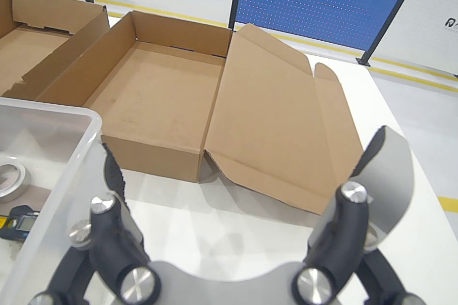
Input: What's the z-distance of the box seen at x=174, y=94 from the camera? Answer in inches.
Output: 16.2
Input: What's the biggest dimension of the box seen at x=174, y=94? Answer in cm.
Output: 48.2
